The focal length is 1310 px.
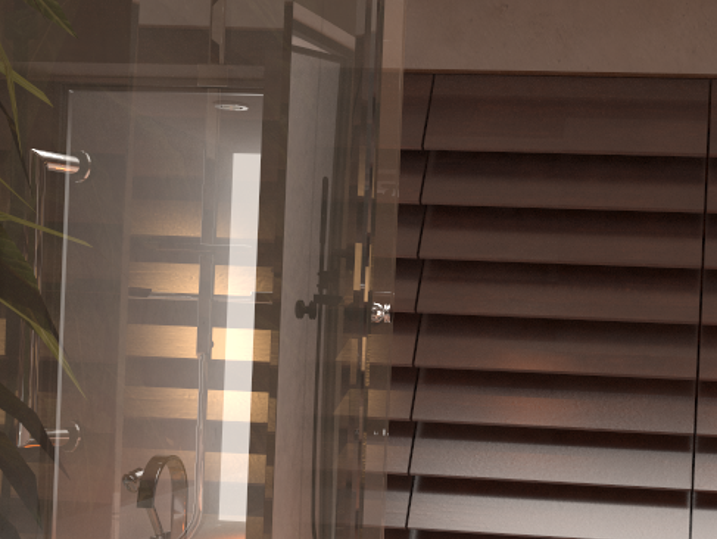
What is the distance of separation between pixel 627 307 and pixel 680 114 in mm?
692

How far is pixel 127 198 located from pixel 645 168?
4.29 metres

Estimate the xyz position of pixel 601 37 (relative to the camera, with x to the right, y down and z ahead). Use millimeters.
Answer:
(843, -805, 4528)

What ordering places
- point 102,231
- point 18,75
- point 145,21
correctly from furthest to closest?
point 145,21 → point 102,231 → point 18,75

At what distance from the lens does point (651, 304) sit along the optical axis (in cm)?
439

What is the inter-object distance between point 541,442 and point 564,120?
1125 millimetres

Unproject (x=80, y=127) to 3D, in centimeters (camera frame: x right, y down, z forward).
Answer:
(-6, -3, 30)

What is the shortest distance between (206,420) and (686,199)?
4.16 metres

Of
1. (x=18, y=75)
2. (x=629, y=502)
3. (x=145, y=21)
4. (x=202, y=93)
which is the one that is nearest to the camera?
(x=18, y=75)

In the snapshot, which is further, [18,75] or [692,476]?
[692,476]

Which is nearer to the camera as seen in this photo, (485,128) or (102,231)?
(102,231)

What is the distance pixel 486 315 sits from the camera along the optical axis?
15.1 feet

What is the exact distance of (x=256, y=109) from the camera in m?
0.41

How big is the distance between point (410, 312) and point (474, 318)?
0.77 ft

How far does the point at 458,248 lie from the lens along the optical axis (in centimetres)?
455

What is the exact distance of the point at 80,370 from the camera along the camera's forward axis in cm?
30

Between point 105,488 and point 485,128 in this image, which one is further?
point 485,128

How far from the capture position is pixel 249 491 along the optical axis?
0.42 m

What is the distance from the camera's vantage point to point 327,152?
1.62 ft

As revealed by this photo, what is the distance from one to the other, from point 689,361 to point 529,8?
4.44 ft

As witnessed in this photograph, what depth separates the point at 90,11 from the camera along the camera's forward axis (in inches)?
11.9

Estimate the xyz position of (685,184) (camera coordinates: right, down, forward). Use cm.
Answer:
(112, -29, 440)

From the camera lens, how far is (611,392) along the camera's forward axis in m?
4.44
